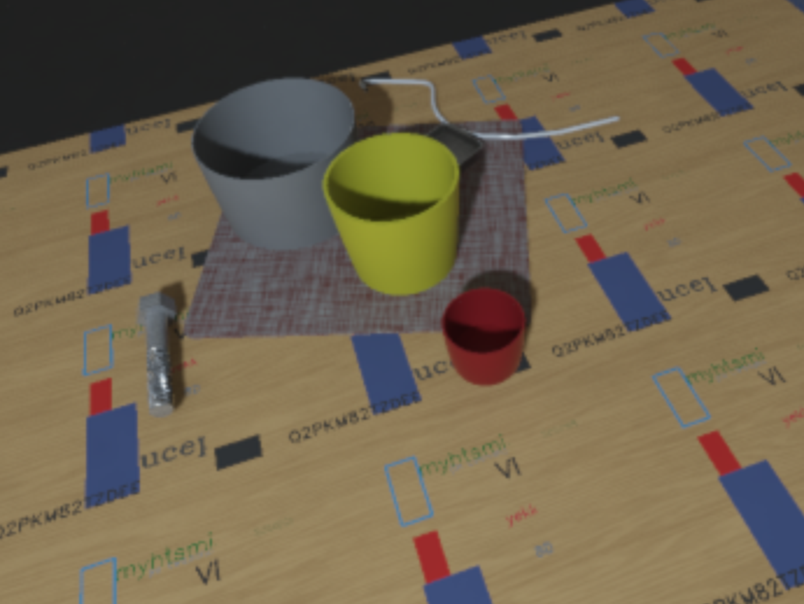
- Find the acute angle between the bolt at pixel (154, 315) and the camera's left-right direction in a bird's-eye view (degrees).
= 75
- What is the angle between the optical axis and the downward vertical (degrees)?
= 40
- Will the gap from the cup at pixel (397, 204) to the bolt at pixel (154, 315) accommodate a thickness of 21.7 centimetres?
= no
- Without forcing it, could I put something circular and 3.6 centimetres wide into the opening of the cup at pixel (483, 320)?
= yes
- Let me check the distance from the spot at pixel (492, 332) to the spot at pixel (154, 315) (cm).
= 24.7
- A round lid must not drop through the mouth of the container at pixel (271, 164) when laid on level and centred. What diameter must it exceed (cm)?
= 12.6
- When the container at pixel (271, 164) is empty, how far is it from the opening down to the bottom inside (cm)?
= 7.5
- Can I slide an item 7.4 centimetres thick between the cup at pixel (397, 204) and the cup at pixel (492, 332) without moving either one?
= no
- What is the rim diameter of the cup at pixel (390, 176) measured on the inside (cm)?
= 9.2
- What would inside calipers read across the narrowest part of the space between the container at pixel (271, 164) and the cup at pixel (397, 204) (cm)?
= 0.8
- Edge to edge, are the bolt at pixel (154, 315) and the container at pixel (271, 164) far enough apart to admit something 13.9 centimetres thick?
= no
